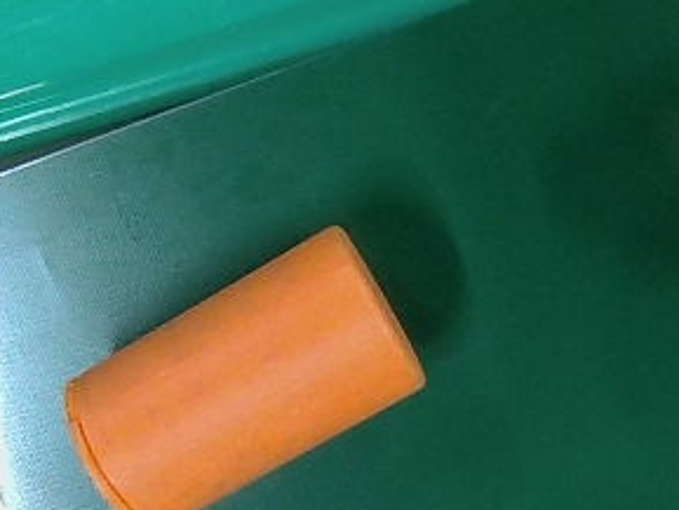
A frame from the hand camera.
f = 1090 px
Question: Length of the orange cylinder at pixel (294, 353), in mm? Just the number.
Answer: 76

Question: Report the depth value at the orange cylinder at pixel (294, 353). [mm] Just the number.
Answer: 241

Question: What's the actual width across the orange cylinder at pixel (294, 353), in mm? Just the number.
Answer: 43

